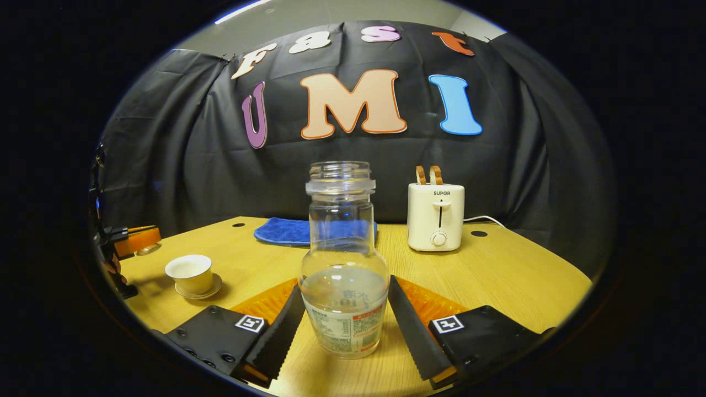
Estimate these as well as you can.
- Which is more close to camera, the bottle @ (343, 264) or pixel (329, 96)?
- The bottle @ (343, 264)
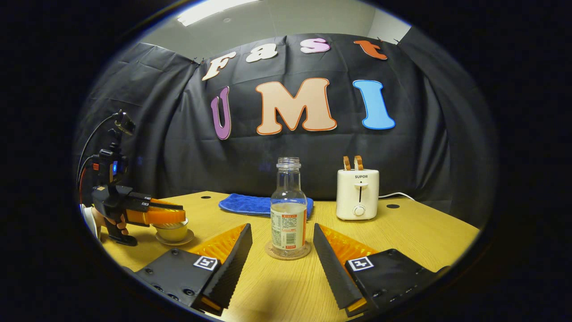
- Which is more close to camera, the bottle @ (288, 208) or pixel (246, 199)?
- The bottle @ (288, 208)
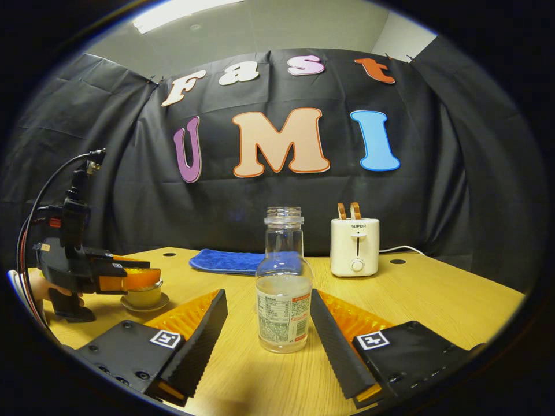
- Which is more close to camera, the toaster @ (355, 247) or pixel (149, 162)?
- The toaster @ (355, 247)
